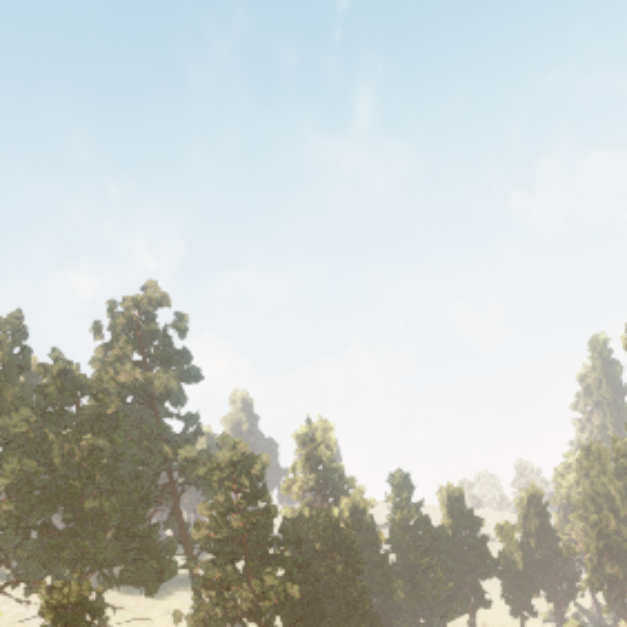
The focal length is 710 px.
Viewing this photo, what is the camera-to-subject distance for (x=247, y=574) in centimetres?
6665

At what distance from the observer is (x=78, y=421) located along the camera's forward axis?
2860 inches

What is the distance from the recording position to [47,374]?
240 ft

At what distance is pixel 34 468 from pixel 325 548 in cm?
3137

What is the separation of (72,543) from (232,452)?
1924 centimetres

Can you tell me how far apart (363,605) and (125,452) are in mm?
29806

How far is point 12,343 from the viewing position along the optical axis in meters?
76.2

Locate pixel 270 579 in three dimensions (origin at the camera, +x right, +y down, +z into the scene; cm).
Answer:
(-380, 2358, 5858)

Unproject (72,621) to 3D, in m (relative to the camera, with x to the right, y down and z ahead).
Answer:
(-17.32, 22.42, 47.91)

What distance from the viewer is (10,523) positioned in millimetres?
66203

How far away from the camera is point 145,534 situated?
69.3 meters

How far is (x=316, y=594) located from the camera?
228 ft

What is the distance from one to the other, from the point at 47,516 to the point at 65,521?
2.72 metres

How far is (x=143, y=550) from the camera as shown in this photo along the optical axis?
68.3m

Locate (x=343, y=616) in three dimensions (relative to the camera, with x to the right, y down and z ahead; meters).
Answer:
(3.21, 33.22, 71.66)

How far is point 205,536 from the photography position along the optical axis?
6464cm
